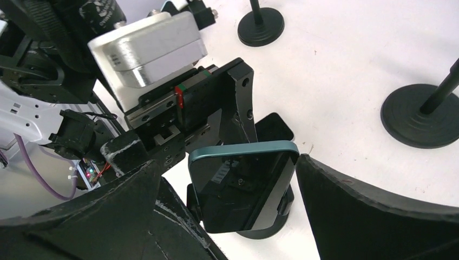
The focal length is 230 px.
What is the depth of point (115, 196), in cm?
9.0
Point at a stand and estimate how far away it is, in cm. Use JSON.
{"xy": [260, 29], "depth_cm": 54.0}
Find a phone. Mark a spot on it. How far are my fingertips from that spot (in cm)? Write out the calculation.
Where the fingertips would meet: pixel (227, 160), depth ≈ 14.9 cm
Phone: pixel (241, 173), depth ≈ 16.5 cm
Ahead = object depth − fingertip depth = 16.5 − 14.9 = 1.6 cm
Right of the fingertips ≈ 1.0 cm
Down from the fingertips ≈ 1.1 cm
Distance = √(ahead² + right² + down²) = √(1.6² + 1.0² + 1.1²) = 2.2 cm
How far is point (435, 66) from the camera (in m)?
0.40
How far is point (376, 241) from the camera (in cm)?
6.8
